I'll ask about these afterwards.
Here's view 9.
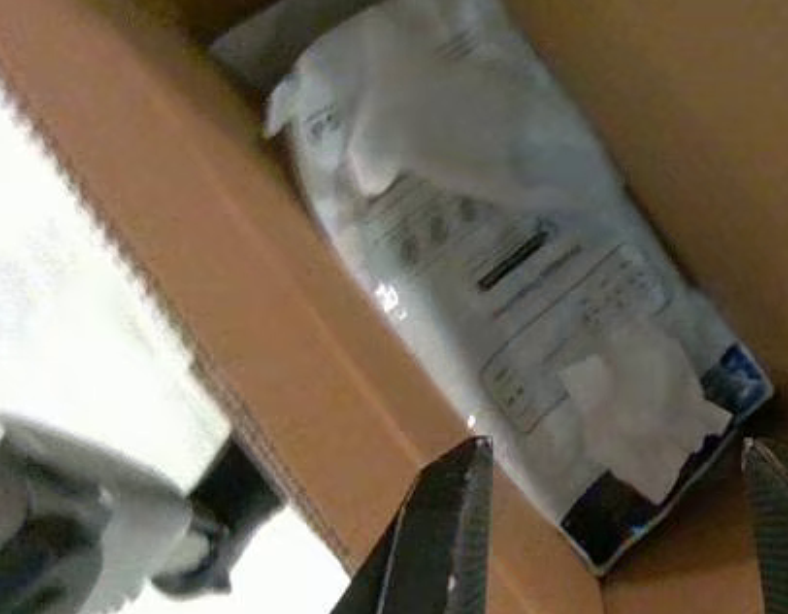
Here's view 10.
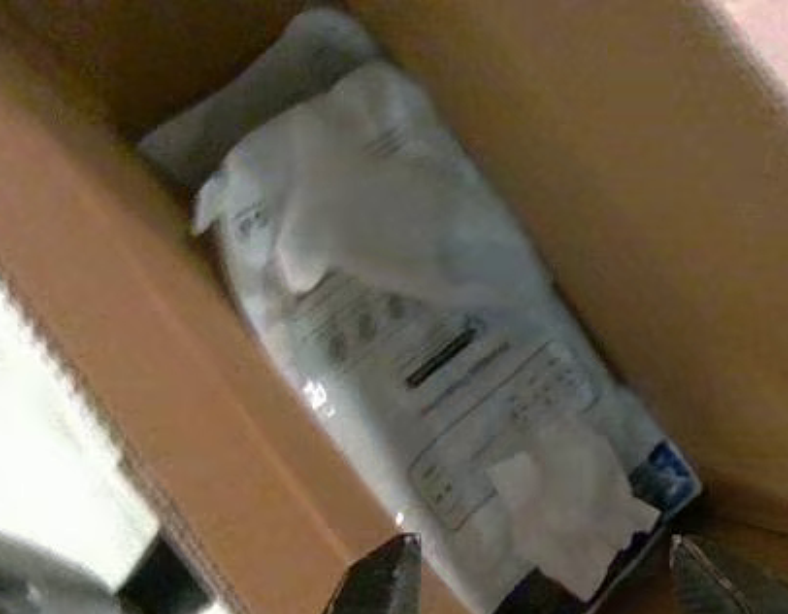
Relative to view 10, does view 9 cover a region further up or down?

down

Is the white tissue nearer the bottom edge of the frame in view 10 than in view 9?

yes

